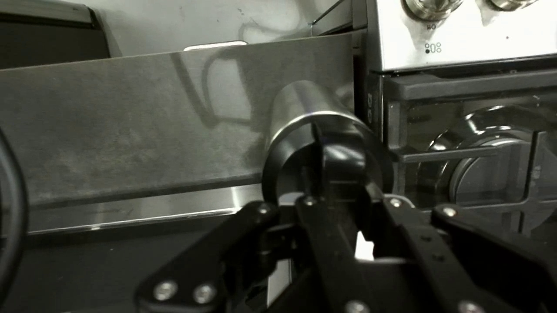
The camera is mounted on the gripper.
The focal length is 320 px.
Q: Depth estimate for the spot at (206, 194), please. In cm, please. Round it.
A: 38 cm
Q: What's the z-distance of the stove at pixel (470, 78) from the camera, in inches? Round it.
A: 11 in
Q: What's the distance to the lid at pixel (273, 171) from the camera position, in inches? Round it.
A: 7 in
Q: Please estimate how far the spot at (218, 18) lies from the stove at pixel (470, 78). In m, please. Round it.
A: 1.08 m
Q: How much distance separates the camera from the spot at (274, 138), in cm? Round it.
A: 18 cm
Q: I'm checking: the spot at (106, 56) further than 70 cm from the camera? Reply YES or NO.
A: YES
